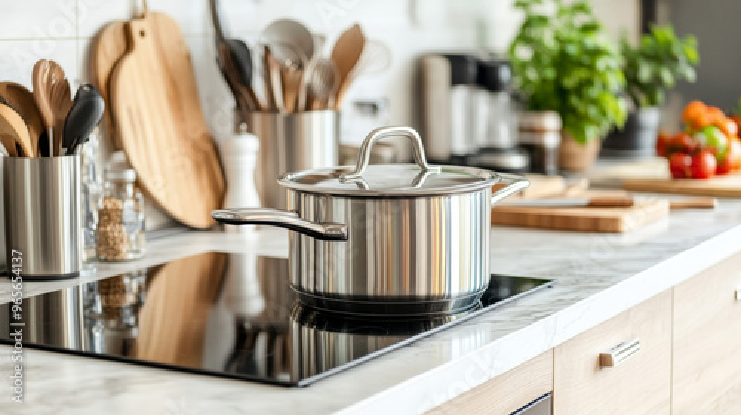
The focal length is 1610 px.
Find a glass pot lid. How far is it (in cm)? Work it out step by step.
Location: (391, 174)
Opposite edges: (279, 180), (495, 174)
Size in the image = √((495 − 279)² + (180 − 174)²) = 216 px
Actual size ≈ 22.8 cm
Depth = focal length × actual size ÷ size in the image = 1610 × 22.8 ÷ 216 = 169.9 cm
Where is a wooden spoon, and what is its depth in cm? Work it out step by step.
Location: (52, 100)
Opposite edges: (45, 60), (58, 154)
Size in the image = √((58 − 45)² + (154 − 60)²) = 95 px
Actual size ≈ 11.0 cm
Depth = focal length × actual size ÷ size in the image = 1610 × 11.0 ÷ 95 = 186.4 cm
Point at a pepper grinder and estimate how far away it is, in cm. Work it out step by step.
Location: (240, 171)
Opposite edges: (240, 123), (240, 231)
Size in the image = 231 − 123 = 108 px
Actual size ≈ 14.7 cm
Depth = focal length × actual size ÷ size in the image = 1610 × 14.7 ÷ 108 = 219.1 cm
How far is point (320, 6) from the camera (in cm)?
247.4
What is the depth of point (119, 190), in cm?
197.9
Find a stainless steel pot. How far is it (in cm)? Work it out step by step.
Location: (387, 231)
Opposite edges: (218, 220), (488, 231)
Size in the image = √((488 − 218)² + (231 − 220)²) = 270 px
Actual size ≈ 27.6 cm
Depth = focal length × actual size ÷ size in the image = 1610 × 27.6 ÷ 270 = 164.6 cm
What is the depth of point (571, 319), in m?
1.719
